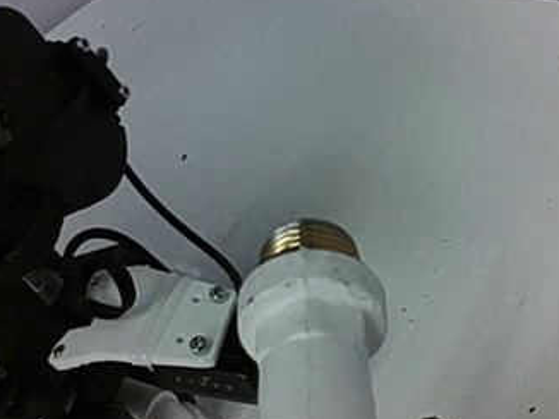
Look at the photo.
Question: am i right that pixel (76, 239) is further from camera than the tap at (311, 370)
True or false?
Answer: True

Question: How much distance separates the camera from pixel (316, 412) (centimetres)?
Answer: Around 8.2 centimetres

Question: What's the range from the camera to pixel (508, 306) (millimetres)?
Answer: Around 330 millimetres

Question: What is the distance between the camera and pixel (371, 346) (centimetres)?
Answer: Around 10.1 centimetres

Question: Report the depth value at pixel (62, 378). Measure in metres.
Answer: Around 0.238 metres

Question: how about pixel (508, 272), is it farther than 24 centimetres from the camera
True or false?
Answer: True

